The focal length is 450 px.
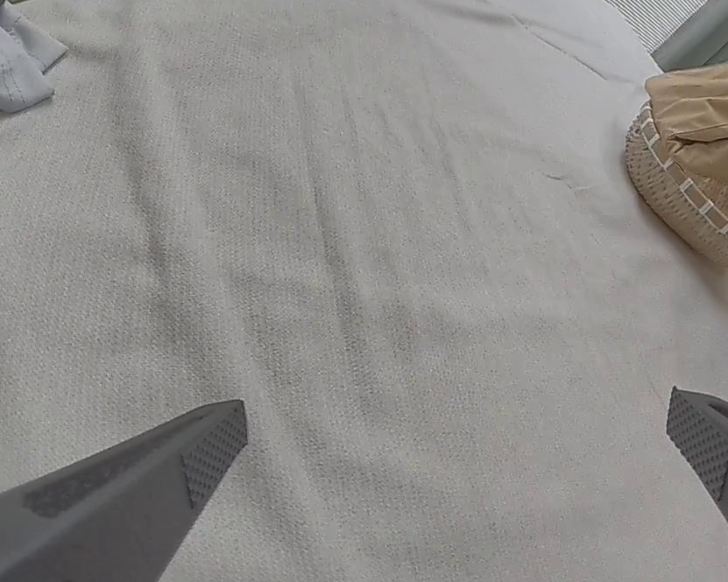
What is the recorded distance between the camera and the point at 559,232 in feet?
1.172

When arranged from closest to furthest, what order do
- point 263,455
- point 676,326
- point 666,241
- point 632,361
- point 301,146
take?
point 263,455 → point 301,146 → point 632,361 → point 676,326 → point 666,241

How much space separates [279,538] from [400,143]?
9.93 inches

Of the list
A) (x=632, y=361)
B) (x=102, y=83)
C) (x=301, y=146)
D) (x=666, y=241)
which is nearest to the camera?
(x=102, y=83)

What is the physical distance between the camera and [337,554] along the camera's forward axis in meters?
0.184

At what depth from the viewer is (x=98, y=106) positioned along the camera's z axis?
0.214 meters

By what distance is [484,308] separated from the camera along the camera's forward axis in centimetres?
28.4

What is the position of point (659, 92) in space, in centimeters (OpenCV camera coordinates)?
(37.5, -24.2, 45.9)

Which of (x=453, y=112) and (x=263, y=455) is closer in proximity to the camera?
(x=263, y=455)

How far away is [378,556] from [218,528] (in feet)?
0.222

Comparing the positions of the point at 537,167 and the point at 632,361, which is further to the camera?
the point at 537,167

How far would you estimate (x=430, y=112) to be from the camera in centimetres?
34.6

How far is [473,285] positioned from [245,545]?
19.5 centimetres

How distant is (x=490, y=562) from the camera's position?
20.9 centimetres

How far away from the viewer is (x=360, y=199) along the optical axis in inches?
10.86

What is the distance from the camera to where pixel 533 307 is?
304mm

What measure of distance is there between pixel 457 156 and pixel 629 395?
0.229 m

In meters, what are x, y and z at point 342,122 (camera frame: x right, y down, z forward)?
(-0.017, -0.113, 0.295)

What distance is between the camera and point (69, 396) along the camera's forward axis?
165 mm

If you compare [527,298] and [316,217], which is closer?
[316,217]

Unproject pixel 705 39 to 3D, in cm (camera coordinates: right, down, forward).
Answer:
(126.1, -88.5, 119.3)

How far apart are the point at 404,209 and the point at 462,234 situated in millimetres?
46

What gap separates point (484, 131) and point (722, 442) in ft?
1.155
